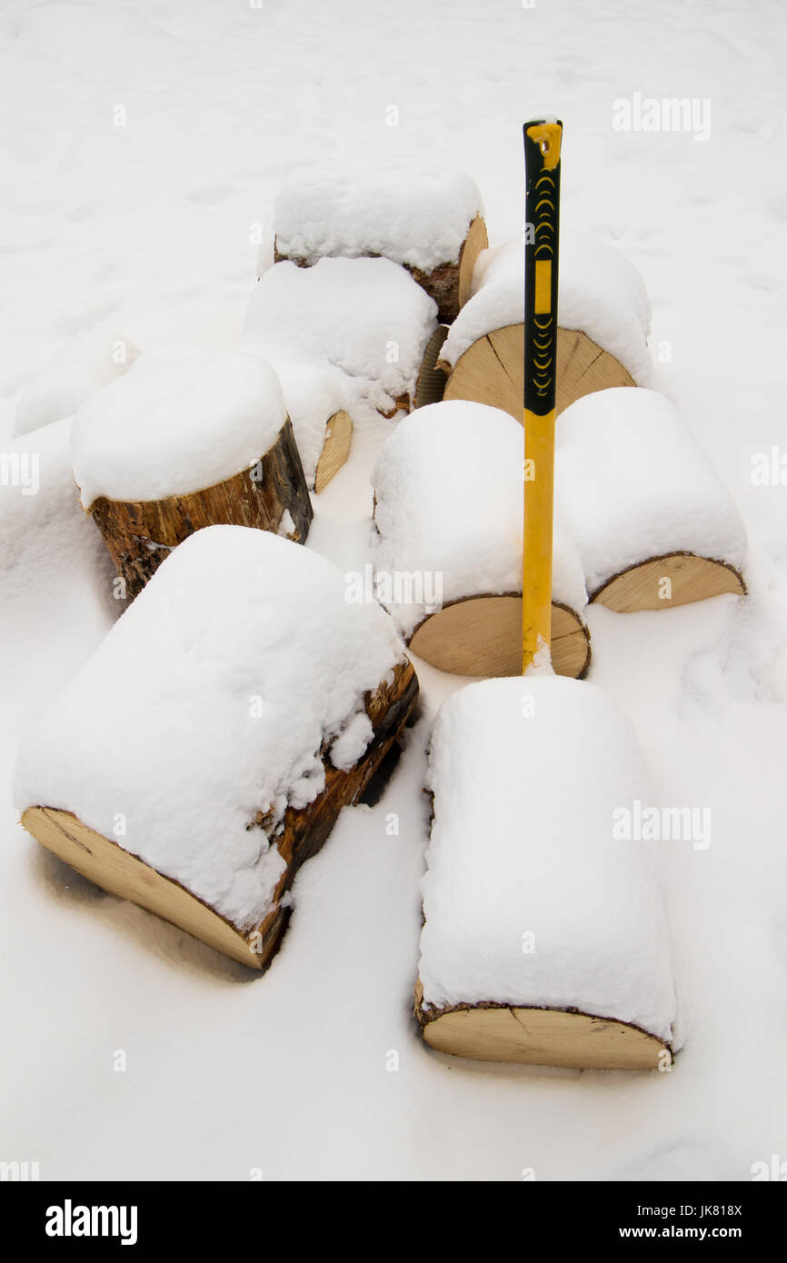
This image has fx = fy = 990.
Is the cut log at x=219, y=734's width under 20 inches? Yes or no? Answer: Yes.
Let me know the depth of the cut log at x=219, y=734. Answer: 37.5 inches.
